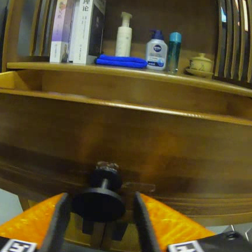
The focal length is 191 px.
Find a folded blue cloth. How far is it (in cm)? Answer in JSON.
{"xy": [121, 60], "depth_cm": 48.6}
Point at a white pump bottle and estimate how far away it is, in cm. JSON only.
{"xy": [124, 34], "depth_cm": 51.7}
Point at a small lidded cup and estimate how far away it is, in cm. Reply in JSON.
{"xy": [200, 63], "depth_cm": 50.3}
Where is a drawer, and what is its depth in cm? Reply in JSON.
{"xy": [126, 149], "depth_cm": 14.2}
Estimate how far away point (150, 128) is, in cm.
13.2
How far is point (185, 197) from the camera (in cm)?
15.0
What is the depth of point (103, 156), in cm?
14.8
